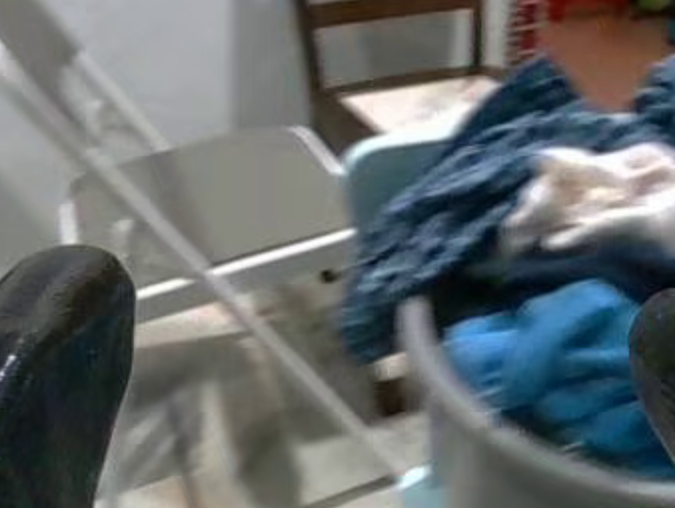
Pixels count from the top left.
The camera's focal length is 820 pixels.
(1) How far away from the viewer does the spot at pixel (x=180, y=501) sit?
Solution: 124.7cm.
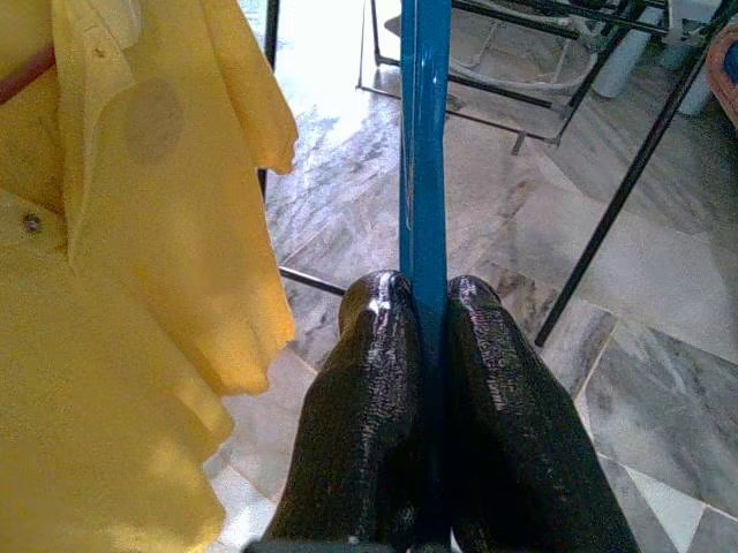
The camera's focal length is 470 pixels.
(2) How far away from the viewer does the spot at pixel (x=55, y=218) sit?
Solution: 25.4cm.
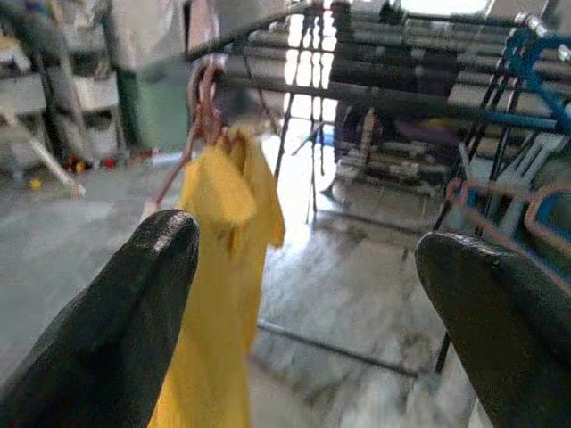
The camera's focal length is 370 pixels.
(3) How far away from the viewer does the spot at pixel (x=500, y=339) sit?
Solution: 7.2cm.
